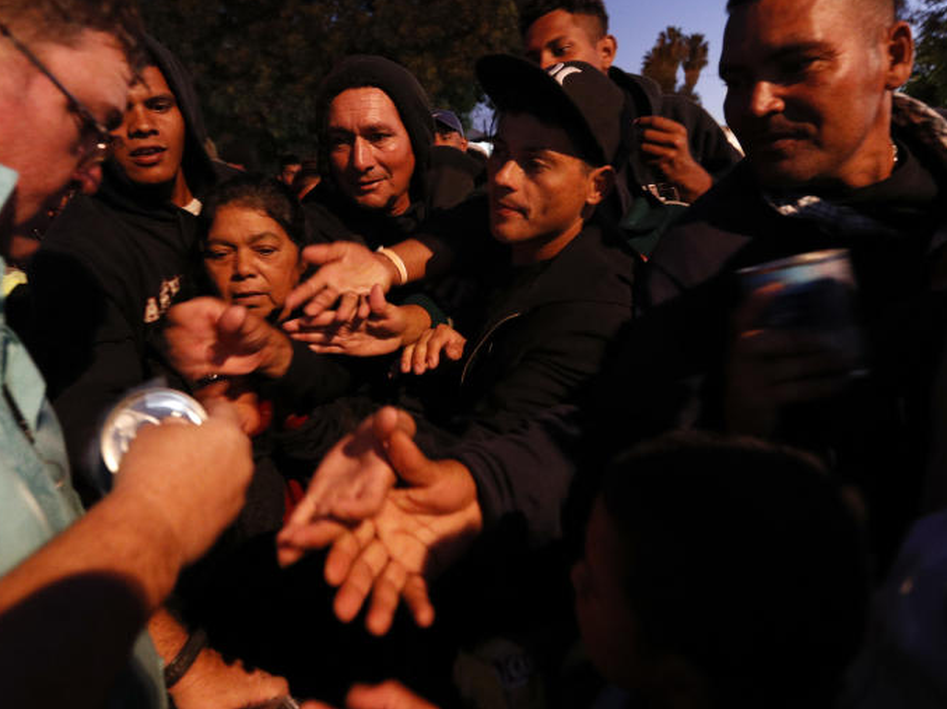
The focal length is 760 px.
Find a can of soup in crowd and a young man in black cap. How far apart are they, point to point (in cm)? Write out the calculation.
Can of soup in crowd: at (812, 297), depth ≈ 49.0 cm
Young man in black cap: at (515, 323), depth ≈ 85.5 cm
Gap in the image plane ≈ 15.2 cm
Depth gap = 85.5 - 49.0 = 36.5 cm
Total distance = sqrt(gap in the image plane^2 + depth gap^2) = sqrt(15.2^2 + 36.5^2) = 39.5 cm
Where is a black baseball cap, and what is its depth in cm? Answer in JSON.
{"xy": [558, 99], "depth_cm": 94.2}
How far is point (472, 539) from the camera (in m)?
0.661
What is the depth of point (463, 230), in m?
1.157
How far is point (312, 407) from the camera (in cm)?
93.1
